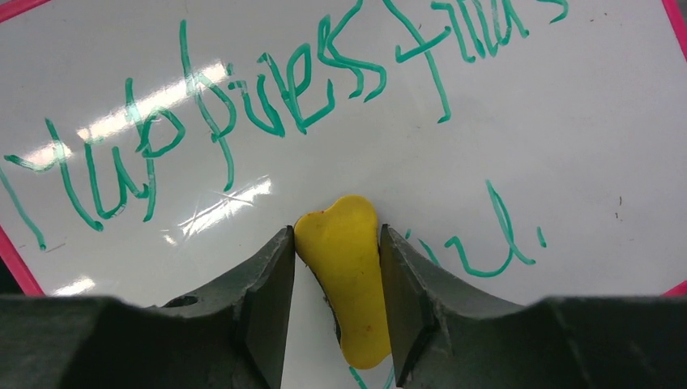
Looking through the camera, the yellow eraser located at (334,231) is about 14 cm away.
